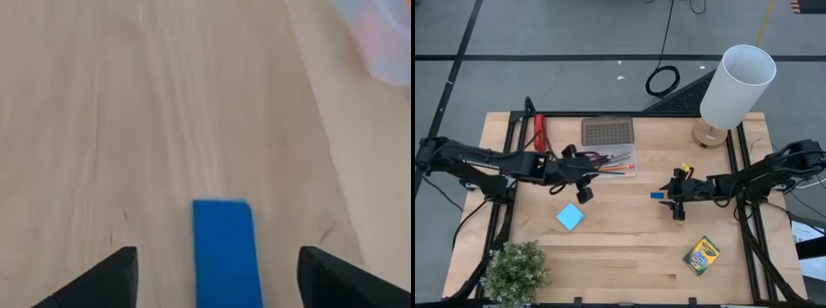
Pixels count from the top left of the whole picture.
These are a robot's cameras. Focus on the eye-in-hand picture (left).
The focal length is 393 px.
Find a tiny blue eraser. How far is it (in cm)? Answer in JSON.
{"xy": [228, 271], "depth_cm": 12.6}
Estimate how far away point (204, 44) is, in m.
0.184
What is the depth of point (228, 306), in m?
0.120
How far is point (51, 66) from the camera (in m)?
0.166
